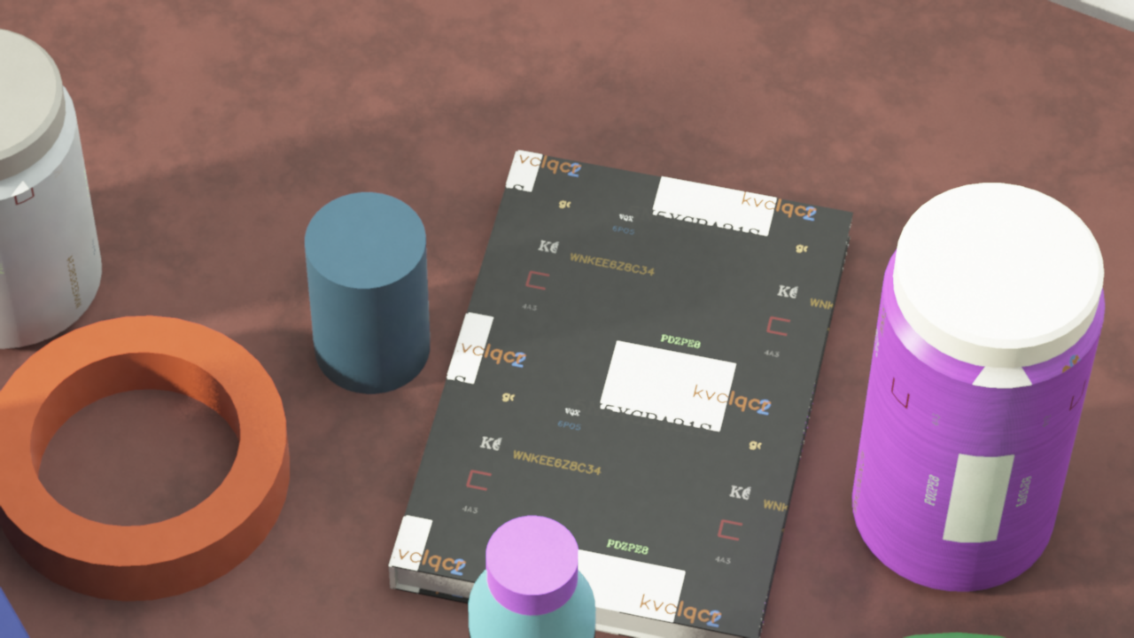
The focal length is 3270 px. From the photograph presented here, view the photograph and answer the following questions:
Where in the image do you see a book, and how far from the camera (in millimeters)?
(632,393), 1207 millimeters

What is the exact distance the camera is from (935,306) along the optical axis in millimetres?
1061

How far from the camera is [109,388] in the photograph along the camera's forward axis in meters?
1.22

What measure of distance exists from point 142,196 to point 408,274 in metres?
0.15

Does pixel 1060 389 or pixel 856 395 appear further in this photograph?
pixel 856 395

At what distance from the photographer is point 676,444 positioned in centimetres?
119.4

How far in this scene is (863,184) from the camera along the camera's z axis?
128.6cm

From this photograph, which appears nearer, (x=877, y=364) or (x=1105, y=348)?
(x=877, y=364)

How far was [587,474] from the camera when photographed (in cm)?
118.6

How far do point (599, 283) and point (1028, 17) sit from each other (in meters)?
0.23

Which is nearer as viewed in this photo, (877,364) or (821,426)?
(877,364)

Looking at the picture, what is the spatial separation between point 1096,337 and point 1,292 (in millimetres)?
401

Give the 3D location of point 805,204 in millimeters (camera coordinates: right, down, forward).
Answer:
(92, -44, 1260)

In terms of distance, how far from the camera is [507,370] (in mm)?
1212

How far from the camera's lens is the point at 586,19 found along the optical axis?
4.383ft

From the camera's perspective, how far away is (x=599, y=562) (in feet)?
3.82

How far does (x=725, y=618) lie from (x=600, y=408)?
0.10m

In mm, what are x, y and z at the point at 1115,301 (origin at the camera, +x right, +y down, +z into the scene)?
(210, -7, 1254)
